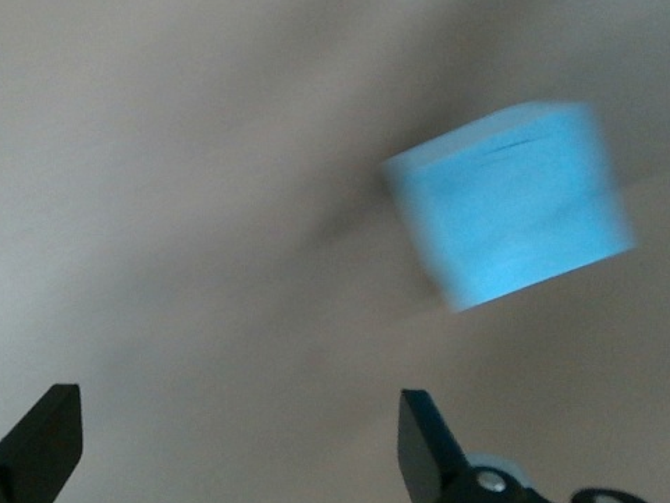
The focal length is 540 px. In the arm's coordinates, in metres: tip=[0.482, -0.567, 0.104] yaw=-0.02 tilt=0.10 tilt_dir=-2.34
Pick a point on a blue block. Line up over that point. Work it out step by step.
Blue block: pixel (510, 202)
Where the gripper would land: (269, 301)
Offset right in the image ≈ 0.097 m
Offset up in the image ≈ 0.058 m
Image right, in the arm's axes = (cos(yaw), sin(yaw)) = (cos(-0.02), sin(-0.02)) = (1.000, -0.020)
Image up, in the arm's axes = (-sin(yaw), cos(yaw)) = (0.020, 1.000)
Move = offset right · image right + offset up · image up = 0.097 · (1.000, -0.020) + 0.058 · (0.020, 1.000) = (0.098, 0.056) m
Goal = tip + move = (0.482, -0.567) + (0.098, 0.056) = (0.580, -0.511) m
Distance to move = √(0.098² + 0.056²) = 0.113 m
Lined up before the move (within 0.02 m)? 0.113 ≥ 0.02, so no
